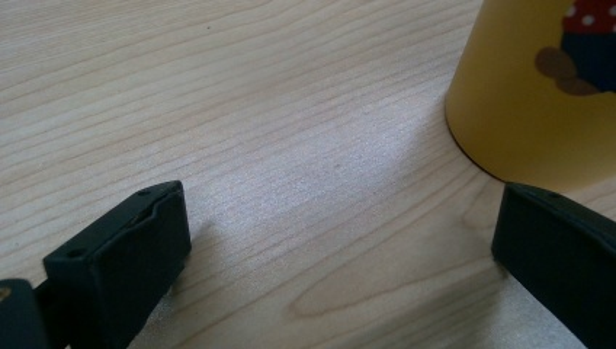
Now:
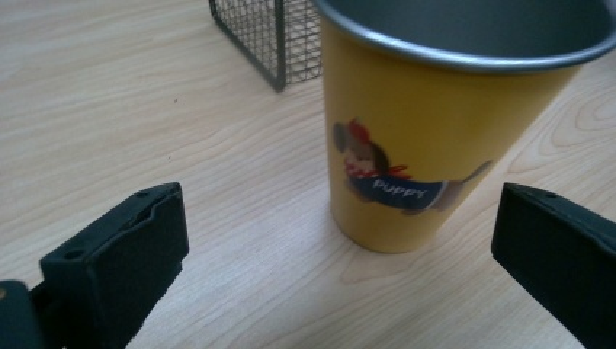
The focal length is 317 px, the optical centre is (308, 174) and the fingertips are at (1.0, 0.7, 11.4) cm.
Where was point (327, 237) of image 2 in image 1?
[440, 158]
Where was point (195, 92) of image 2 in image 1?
out of view
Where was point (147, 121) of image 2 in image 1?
out of view
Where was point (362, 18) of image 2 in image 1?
out of view
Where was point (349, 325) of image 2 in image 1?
[477, 288]
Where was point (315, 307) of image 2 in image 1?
[426, 257]
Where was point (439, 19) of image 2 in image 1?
out of view
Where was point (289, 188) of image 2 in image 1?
[382, 83]
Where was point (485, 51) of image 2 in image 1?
out of view
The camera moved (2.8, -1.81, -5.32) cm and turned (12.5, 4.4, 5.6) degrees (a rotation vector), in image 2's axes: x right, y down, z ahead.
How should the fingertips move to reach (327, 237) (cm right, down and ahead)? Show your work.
Same point in image 1: (440, 158)
Lens distortion: small
Without the rotation = (440, 158) rotated by (-12.5, -4.4, -5.6) degrees = (414, 216)
Disparity in x = 414 - 327 = 87 px
Pixels from centre = 414 - 308 = 106 px
Depth = (focal length × move right - pixels from centre × move ahead) / disparity = (317 × 2.8 - 106 × (-5.32)) / 87 = (887.6 - (-563.92)) / 87 = 1451.52 / 87 = 16.7 cm
Right of the camera = (x - centre x) × depth / focal length = (327 - 308) × 16.7 / 317 = 1.0 cm
Down from the camera = (y - centre y) × depth / focal length = (237 - 174) × 16.7 / 317 = 3.3 cm
Offset = (right, down, depth) - fingertips = (1.0, 3.3, 16.7) - (1.0, 0.7, 11.4) = (0.0, 2.6, 5.3) cm
If I closed now, would that point be between the fingertips? no
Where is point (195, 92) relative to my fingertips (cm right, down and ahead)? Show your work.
Same point in image 1: out of view, so can't triangulate
Estimated depth ≈ 24.3 cm
Right of the camera = (x - centre x) × depth / focal length = (195 - 308) × 24.3 / 317 = -8.7 cm
Down from the camera = (y - centre y) × depth / focal length = (92 - 174) × 24.3 / 317 = -6.3 cm
Offset = (right, down, depth) - fingertips = (-8.7, -6.3, 24.3) - (1.0, 0.7, 11.4) = (-9.7, -7.0, 12.9) cm
If I closed now, would that point be between the fingertips? no
